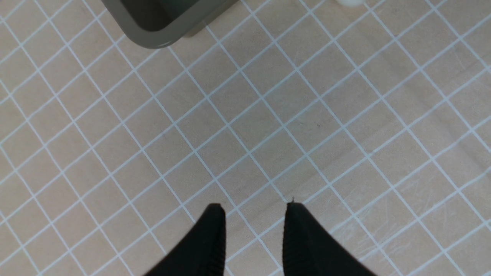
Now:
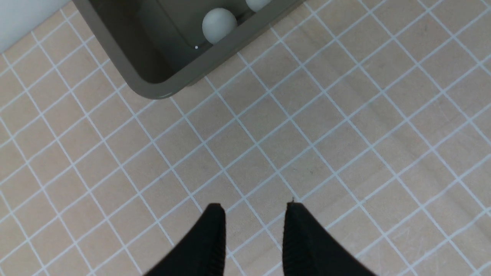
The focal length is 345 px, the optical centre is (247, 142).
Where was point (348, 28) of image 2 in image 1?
out of view
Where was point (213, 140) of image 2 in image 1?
[216, 94]
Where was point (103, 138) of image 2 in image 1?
[103, 93]
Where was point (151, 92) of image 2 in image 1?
[149, 40]
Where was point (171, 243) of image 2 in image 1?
[177, 200]
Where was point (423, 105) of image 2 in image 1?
[438, 53]
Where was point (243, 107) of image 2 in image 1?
[247, 58]
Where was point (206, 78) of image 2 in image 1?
[208, 28]
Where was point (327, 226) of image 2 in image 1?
[334, 180]
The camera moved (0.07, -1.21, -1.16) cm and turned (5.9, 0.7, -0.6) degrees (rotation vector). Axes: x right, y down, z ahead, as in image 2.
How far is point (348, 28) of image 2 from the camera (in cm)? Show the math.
Match in image 1: out of view, so can't triangulate
Depth ~ 39.4 cm
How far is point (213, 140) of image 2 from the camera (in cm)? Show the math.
Match in image 1: (216, 94)
Lens distortion: small
Without the rotation = (216, 94) rotated by (-5.9, -0.7, 0.6) degrees = (212, 129)
Disparity in y = 129 - 140 = -11 px
Pixels from centre = 129 - 142 = -13 px
Depth = (focal length * move down - pixels from centre * move ahead) / disparity = (345 * (-1.21) - (-13) * (-1.16)) / (-11) = (-417.45 - 15.08) / (-11) = -432.53 / (-11) = 39.3 cm
